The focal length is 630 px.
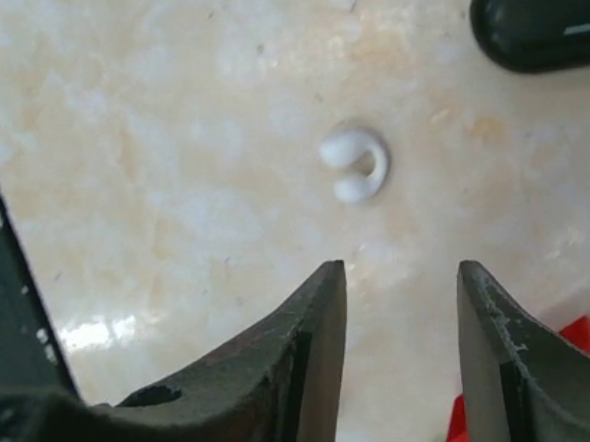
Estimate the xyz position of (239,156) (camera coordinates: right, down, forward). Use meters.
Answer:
(-0.021, -0.025, 0.253)

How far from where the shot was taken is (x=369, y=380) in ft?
0.854

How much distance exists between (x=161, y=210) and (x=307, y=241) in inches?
2.49

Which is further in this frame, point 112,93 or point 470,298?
point 112,93

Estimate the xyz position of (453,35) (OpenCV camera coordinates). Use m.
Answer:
(0.055, -0.065, 0.211)

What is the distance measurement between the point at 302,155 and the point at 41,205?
12.1cm

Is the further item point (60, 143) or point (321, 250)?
point (60, 143)

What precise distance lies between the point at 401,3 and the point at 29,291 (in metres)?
0.208

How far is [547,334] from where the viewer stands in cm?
9.6

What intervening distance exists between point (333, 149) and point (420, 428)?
0.401 ft

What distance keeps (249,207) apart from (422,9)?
0.337ft

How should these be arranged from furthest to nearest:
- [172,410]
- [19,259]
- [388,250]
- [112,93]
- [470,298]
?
[19,259], [112,93], [388,250], [470,298], [172,410]

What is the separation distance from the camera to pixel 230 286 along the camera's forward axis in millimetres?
270

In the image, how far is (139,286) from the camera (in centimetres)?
28.6

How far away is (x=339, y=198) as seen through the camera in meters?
0.243

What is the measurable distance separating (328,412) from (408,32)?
0.147 metres

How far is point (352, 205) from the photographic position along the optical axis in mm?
242

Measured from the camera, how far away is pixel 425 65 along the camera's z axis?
0.218m

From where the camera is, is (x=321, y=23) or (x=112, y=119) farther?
(x=112, y=119)

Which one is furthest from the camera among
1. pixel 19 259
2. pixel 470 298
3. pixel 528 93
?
pixel 19 259

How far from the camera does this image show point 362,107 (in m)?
0.230

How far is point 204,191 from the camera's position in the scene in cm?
26.2

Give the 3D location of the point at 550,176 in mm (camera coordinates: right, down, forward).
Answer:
(91, -16, 212)
